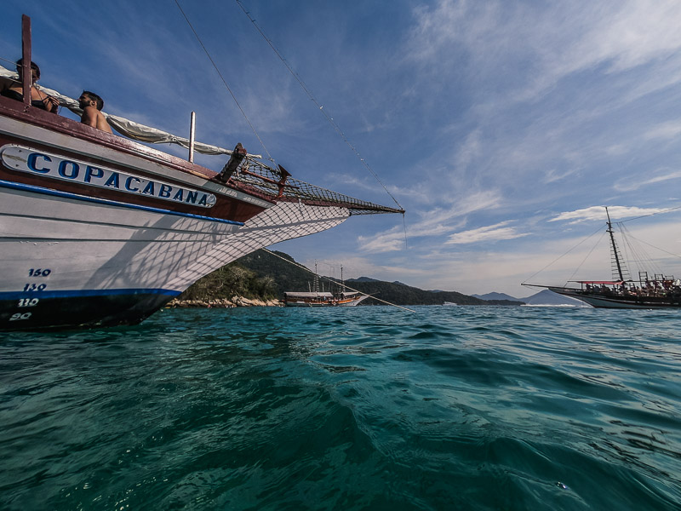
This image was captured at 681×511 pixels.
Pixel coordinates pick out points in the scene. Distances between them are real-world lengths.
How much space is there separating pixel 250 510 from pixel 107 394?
2.19 meters

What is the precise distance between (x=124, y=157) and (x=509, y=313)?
2305 cm

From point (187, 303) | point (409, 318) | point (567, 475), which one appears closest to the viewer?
point (567, 475)

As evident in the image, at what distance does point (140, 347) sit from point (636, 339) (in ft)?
37.0

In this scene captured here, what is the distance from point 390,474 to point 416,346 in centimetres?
419

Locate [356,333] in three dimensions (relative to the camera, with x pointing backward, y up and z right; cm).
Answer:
(-761, -230, 46)

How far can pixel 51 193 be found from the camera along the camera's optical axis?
15.0ft

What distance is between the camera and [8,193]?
424cm

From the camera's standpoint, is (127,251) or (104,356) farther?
(127,251)

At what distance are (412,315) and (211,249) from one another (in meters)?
13.2

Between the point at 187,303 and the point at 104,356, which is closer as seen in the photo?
the point at 104,356

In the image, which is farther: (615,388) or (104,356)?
(104,356)

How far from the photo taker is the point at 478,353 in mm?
4496

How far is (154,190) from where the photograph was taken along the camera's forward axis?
18.5 ft

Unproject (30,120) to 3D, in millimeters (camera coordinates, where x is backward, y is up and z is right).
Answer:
(-4188, 2187, -5029)

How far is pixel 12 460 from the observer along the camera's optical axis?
4.89 feet

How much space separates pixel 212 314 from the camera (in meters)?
18.0

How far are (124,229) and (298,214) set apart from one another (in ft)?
15.9

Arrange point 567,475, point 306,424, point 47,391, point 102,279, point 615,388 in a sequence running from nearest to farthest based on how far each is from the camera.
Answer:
point 567,475 < point 306,424 < point 47,391 < point 615,388 < point 102,279

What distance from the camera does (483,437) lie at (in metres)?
1.79

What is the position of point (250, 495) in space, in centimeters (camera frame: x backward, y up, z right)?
(-125, -116, -44)

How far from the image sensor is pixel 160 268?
21.1 ft

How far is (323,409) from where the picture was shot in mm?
2168
